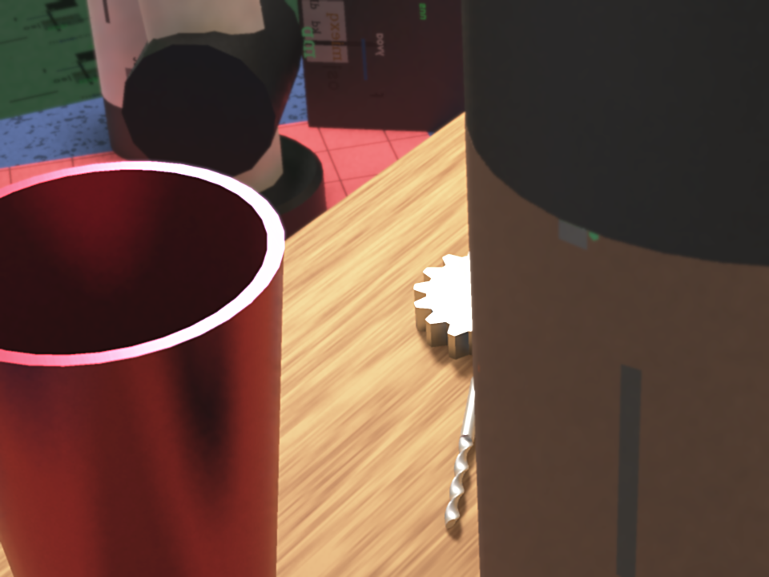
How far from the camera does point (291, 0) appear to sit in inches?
116.38

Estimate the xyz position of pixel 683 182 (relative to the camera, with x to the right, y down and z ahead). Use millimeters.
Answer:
(37, -13, 221)

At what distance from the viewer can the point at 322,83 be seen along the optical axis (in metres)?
1.191

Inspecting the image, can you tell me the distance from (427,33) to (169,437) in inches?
33.71

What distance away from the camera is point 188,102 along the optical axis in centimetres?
101.7

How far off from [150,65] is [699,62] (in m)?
0.818

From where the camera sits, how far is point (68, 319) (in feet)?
1.239

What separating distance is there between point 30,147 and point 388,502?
0.832 metres

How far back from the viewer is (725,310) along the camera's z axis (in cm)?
22.9

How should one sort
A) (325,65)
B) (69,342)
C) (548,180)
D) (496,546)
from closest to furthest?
(548,180), (496,546), (69,342), (325,65)

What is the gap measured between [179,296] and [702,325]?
0.168m

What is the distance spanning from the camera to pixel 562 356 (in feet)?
0.814

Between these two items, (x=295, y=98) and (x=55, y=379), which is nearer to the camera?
(x=55, y=379)

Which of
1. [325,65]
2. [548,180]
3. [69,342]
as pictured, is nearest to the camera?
[548,180]

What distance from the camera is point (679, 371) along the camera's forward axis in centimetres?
23.7

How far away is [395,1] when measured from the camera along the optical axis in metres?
1.148

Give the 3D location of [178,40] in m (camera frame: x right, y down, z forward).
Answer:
(-0.115, -0.139, 1.001)

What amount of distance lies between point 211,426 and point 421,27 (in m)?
0.850

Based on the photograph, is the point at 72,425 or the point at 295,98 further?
the point at 295,98

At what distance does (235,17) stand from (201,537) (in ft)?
2.296

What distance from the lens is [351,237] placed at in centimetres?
53.0

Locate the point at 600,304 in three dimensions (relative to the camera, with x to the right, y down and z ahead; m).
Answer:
(0.029, 0.002, 0.238)
